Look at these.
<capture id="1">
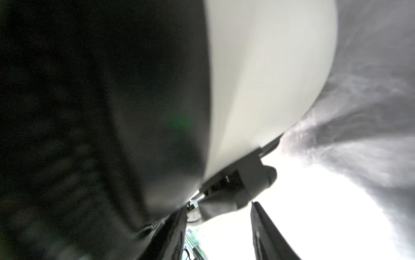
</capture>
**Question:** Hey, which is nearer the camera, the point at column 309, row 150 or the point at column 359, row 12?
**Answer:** It looks like the point at column 359, row 12 is nearer.

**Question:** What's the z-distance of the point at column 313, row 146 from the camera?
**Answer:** About 3.8 in from the camera.

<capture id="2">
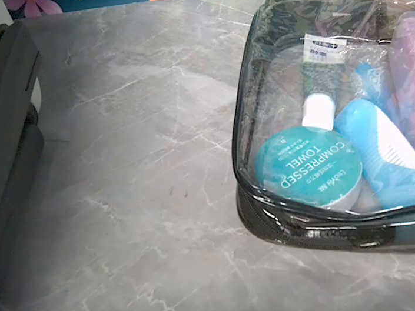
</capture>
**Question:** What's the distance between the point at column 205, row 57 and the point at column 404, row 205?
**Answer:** Straight line: 8.3 in.

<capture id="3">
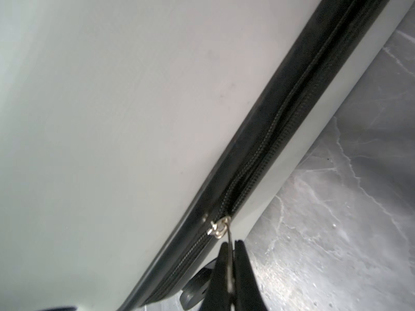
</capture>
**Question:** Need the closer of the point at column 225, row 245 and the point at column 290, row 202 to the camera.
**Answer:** The closer one is the point at column 225, row 245.

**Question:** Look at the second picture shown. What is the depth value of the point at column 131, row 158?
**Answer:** Estimated at 10.6 in.

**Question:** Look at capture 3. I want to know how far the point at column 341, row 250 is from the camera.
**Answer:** Looks like 6.0 in.

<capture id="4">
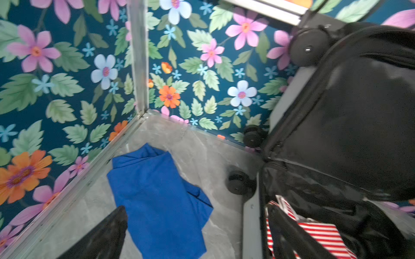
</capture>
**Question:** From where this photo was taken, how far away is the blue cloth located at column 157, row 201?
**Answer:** Looks like 14.1 in.

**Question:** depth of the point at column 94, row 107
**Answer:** About 15.9 in.

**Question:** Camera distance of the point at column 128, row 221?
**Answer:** 12.5 in, roughly.

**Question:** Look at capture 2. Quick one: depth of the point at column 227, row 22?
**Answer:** About 14.4 in from the camera.

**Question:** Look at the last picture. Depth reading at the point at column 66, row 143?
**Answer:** Approximately 14.0 in.

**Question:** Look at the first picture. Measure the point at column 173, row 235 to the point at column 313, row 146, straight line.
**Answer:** Looks like 3.8 in.

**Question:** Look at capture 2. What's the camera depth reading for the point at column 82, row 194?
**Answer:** 10.1 in from the camera.

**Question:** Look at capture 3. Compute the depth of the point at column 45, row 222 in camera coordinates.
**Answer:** That's 2.3 in.

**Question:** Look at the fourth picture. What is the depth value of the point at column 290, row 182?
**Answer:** 16.3 in, roughly.

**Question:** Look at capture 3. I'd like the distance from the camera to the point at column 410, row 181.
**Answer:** It's 4.9 in away.

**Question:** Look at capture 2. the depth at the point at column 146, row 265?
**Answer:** It's roughly 8.4 in from the lens.

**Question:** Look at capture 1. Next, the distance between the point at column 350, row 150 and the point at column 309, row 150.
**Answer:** It comes to 0.9 in.

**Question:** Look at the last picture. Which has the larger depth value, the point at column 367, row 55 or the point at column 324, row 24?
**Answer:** The point at column 324, row 24 is further away.

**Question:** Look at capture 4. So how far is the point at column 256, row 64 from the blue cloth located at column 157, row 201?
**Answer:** 17.4 in or so.

